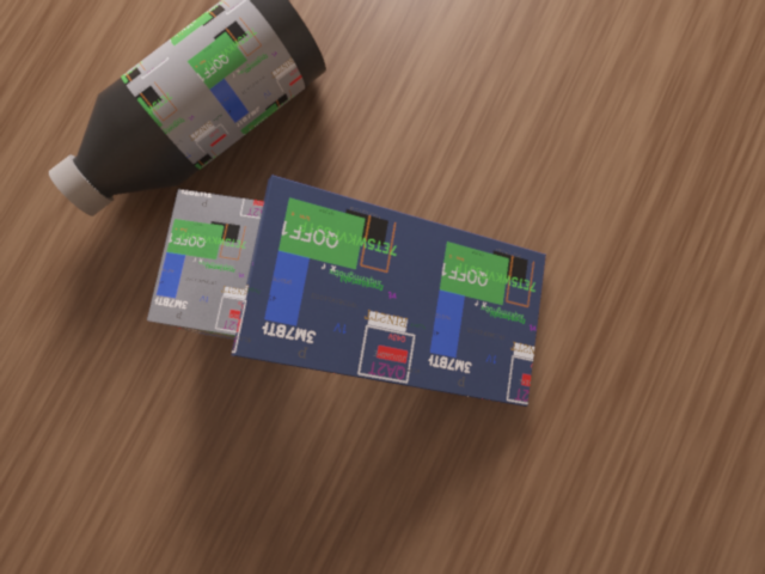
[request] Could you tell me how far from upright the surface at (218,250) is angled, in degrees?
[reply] 90 deg
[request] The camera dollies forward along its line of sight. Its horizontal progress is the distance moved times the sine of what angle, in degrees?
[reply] 11 deg
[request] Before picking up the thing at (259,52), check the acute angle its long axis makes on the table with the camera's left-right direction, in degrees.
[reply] 39 deg
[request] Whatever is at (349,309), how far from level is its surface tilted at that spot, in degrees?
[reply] 27 deg
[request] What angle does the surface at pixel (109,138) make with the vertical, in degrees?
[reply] 58 deg
